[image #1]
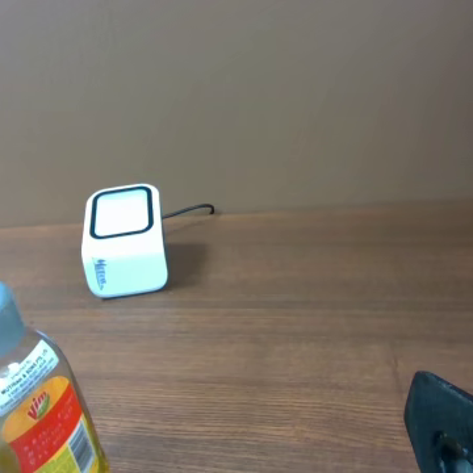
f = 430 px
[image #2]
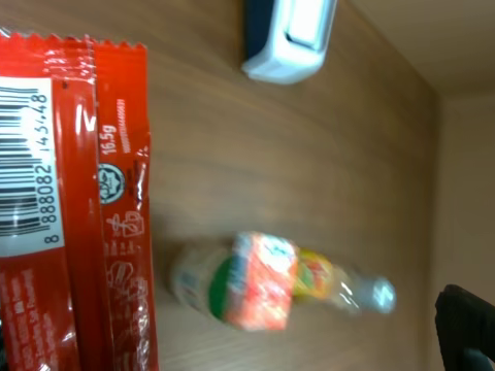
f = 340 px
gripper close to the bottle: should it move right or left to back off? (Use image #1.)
right
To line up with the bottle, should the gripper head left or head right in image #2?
right
